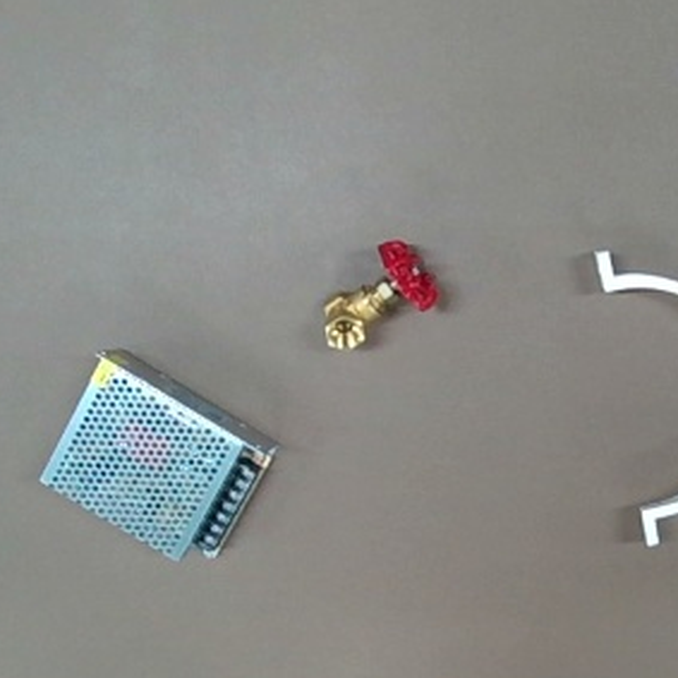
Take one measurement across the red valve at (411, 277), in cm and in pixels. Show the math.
Actual size: about 4.8 cm
Edge pixels: (387, 243), (431, 306)
Apparent size = sqrt((431 - 387)^2 + (306 - 243)^2) = 77 px
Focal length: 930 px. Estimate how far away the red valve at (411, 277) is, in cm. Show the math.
Distance from the camera = focal length * actual size / apparent size = 930 * 4.8 / 77 = 58.0 cm
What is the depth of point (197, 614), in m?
0.677
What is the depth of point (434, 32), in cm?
59.1
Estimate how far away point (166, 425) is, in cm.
61.6
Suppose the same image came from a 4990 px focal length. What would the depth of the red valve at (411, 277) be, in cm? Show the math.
Distance from the camera = focal length * actual size / apparent size = 4990 * 4.8 / 77 = 311.1 cm
